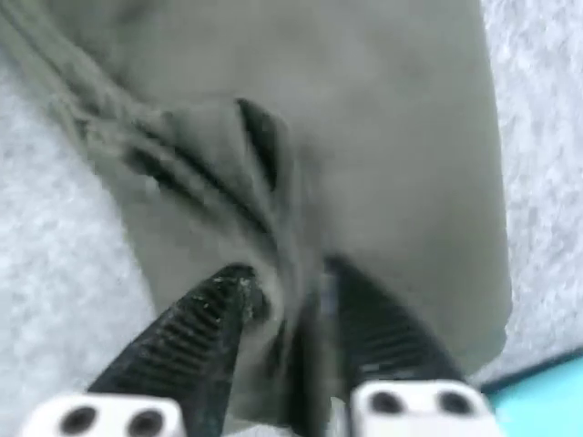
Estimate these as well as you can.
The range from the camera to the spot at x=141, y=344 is 0.093m.
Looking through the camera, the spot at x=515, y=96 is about 0.163m away.
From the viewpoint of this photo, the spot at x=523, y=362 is 0.209m away.
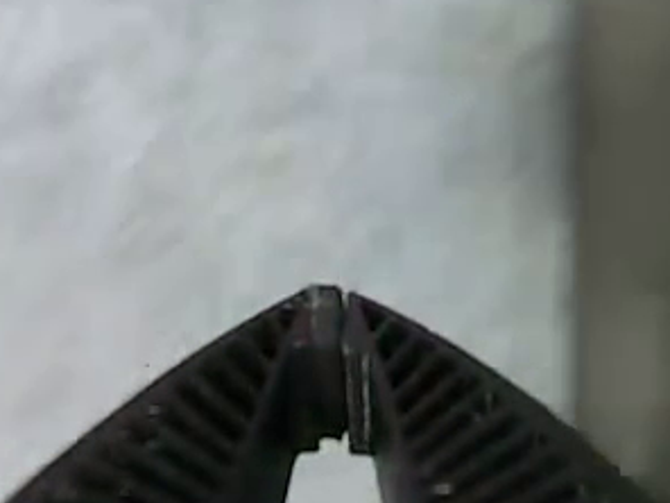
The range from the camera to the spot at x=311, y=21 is 0.167m.
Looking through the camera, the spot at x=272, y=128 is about 0.170m away.
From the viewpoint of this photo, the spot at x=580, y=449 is 0.101m away.
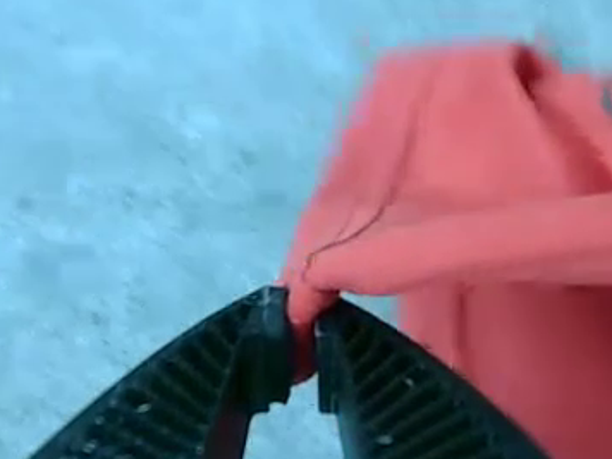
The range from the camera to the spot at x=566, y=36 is 0.214m.
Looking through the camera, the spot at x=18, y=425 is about 0.241m away.
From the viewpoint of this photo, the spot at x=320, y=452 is 0.212m away.
